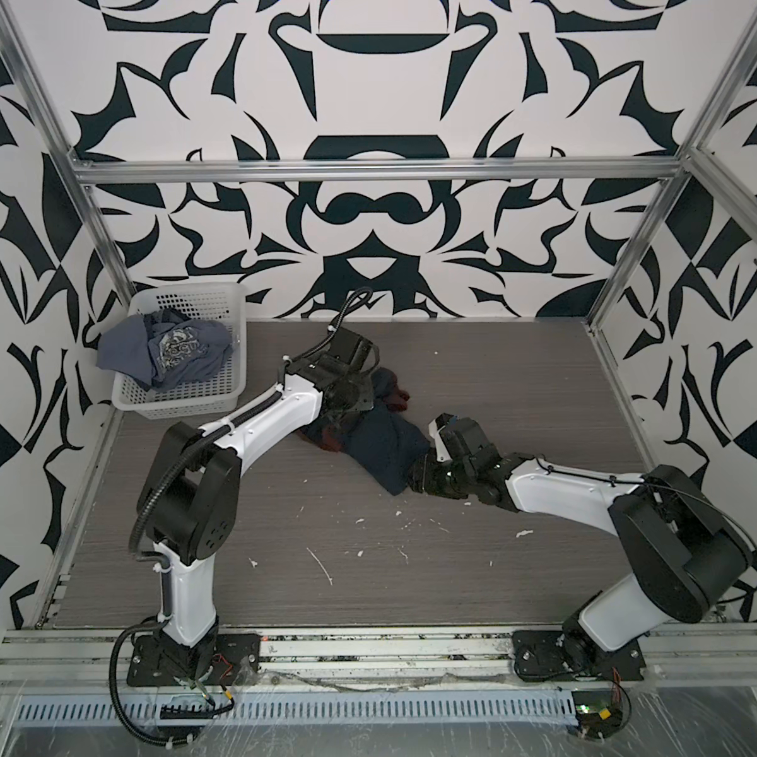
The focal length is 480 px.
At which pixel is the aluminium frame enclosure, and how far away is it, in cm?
(79, 171), 94.1 cm
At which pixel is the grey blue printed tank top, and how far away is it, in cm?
(142, 347), 103.0 cm
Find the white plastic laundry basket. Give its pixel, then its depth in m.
(224, 305), 1.202 m
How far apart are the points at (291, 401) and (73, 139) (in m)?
0.731
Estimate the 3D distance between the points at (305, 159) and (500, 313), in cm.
64.0
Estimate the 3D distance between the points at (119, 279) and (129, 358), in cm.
25.0
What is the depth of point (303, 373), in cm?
67.6
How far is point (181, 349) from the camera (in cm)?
108.9
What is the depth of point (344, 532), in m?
0.891
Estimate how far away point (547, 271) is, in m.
1.170
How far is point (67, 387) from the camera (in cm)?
96.4
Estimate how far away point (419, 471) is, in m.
0.844
